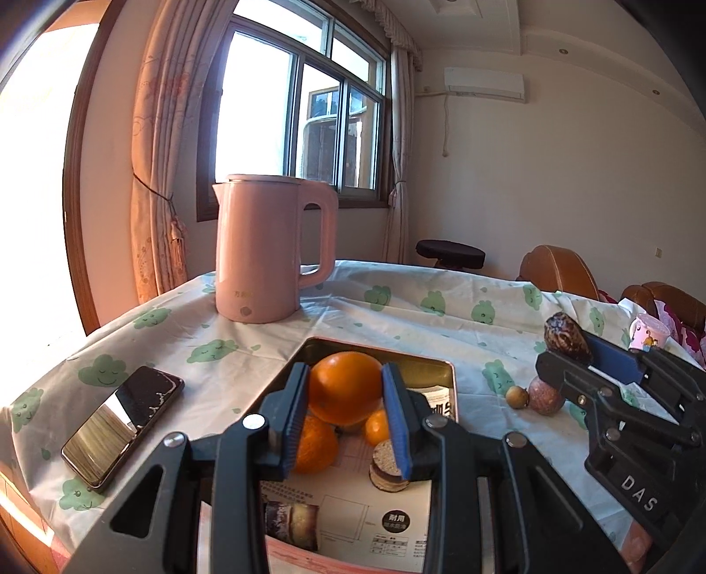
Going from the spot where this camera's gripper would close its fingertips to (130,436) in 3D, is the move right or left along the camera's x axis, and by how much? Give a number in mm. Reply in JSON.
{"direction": "left", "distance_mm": 186}

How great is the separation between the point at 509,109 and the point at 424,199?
1.322 meters

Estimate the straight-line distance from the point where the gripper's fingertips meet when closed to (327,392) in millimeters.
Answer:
24

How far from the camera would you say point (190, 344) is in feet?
1.019

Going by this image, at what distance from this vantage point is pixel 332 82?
1.439 m

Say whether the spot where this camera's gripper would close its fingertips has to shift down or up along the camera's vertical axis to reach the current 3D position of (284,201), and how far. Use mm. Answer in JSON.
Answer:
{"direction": "up", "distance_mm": 173}

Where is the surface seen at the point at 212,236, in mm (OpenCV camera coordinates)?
(-563, -279, 1017)

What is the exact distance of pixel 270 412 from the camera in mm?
84

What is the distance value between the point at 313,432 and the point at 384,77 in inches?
107.12

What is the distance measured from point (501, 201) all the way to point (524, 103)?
106.1 centimetres

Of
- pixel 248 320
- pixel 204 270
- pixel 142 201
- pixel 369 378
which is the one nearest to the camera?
pixel 369 378

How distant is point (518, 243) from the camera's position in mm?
2070

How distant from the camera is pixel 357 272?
1.573 feet

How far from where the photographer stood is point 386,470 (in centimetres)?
14.8

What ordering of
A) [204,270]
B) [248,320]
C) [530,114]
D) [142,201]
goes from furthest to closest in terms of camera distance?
[530,114], [204,270], [142,201], [248,320]

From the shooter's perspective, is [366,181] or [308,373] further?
[366,181]

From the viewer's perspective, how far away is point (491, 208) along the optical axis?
2.119 m

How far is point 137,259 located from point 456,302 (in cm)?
93.2

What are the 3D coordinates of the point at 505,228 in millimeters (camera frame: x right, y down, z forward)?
(1466, -680, 2102)

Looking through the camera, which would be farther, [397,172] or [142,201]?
[397,172]

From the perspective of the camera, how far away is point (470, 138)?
198.8 centimetres

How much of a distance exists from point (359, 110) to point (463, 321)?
2143 mm

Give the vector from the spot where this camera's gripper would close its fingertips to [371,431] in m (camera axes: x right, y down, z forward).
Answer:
(0.020, 0.063, 0.057)

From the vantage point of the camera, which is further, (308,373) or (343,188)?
(343,188)

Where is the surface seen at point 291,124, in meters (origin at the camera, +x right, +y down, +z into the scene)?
(-0.300, -0.988, 1.245)

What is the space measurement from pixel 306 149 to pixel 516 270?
2.062 metres

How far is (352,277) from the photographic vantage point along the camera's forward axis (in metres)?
0.472
